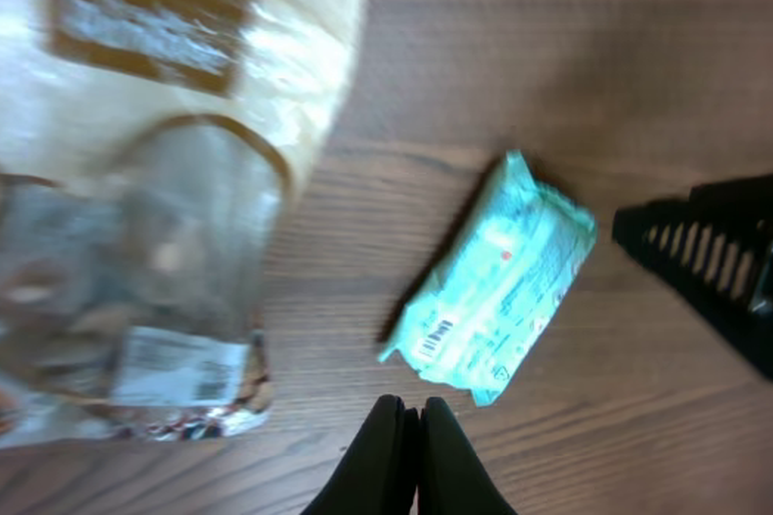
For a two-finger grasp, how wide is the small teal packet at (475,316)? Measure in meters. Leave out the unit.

0.069

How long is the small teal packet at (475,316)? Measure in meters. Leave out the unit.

0.127

